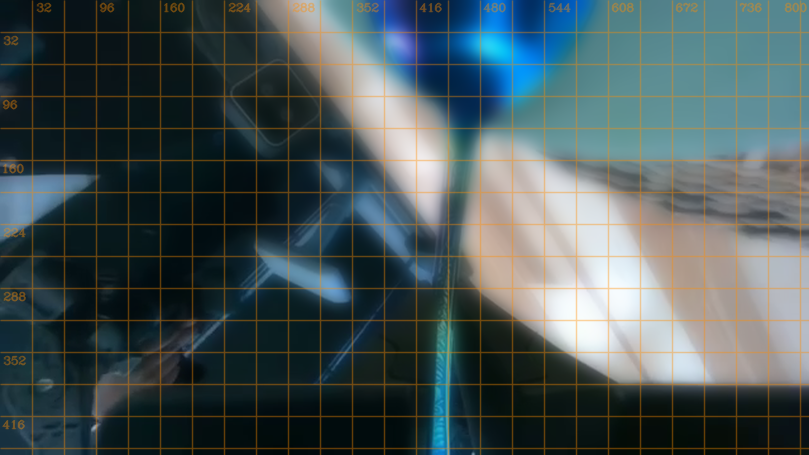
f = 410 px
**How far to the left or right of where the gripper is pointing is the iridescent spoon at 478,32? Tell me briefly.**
Maybe 0.4 cm right.

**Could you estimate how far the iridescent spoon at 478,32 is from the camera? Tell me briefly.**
Maybe 8.0 cm.

